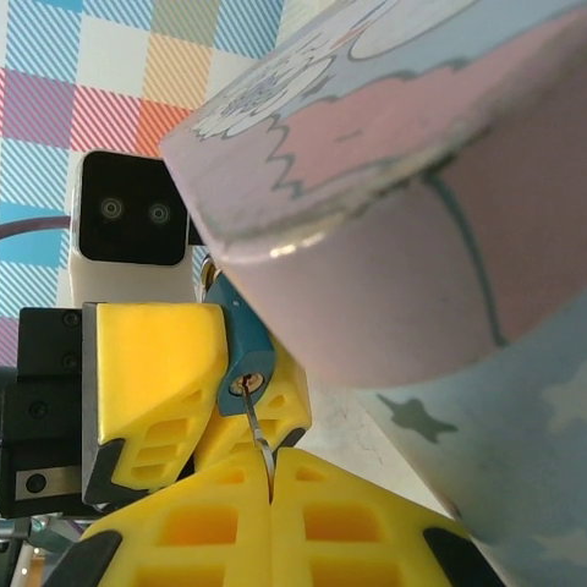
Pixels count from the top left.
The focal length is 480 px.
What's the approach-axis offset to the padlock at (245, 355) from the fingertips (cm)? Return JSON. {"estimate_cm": 1.7}
